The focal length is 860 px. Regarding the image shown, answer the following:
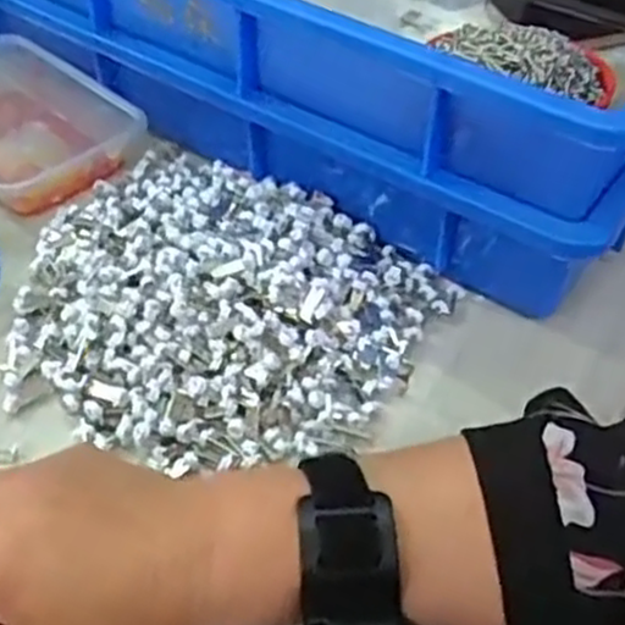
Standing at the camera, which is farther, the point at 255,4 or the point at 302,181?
the point at 302,181

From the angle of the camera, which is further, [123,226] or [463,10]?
[463,10]

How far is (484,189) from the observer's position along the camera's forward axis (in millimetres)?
428

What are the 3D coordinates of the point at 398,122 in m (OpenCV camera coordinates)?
(0.044, -0.099, 0.437)

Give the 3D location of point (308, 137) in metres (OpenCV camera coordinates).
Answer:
(-0.002, -0.097, 0.464)

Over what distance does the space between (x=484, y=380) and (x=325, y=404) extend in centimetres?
9.3

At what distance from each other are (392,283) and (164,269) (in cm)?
12.4

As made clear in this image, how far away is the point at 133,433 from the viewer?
0.403 m

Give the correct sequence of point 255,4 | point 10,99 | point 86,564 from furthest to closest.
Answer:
point 10,99 > point 255,4 > point 86,564

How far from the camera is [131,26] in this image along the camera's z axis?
51.7 centimetres

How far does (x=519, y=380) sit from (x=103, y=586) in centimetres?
24.1

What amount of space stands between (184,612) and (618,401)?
0.810ft

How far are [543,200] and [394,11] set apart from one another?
0.726 ft

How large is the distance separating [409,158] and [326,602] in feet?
0.764

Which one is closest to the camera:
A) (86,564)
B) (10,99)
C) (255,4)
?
(86,564)

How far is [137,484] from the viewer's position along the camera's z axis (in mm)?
338

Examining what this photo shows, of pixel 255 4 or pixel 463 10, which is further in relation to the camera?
pixel 463 10

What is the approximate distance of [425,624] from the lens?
1.073 feet

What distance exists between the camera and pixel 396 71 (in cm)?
40.5

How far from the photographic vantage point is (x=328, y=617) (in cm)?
31.7

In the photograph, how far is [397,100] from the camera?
1.386ft

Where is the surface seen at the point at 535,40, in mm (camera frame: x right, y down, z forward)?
(115, -141, 434)

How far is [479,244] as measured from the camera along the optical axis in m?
0.480
